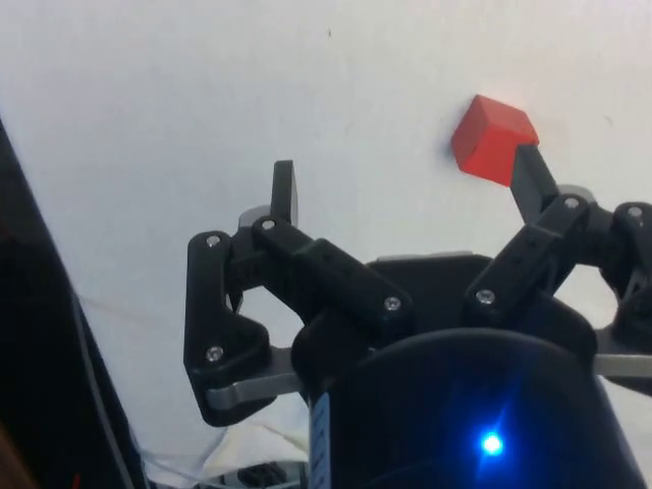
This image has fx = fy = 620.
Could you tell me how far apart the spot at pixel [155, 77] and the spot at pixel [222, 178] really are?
The spot at pixel [222, 178] lies at a distance from the spot at pixel [155, 77] of about 108 mm.
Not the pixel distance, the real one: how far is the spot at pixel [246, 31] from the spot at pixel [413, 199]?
The vector from the spot at pixel [246, 31] to the spot at pixel [413, 199] has a length of 220 mm.
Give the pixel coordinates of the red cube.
[493, 138]
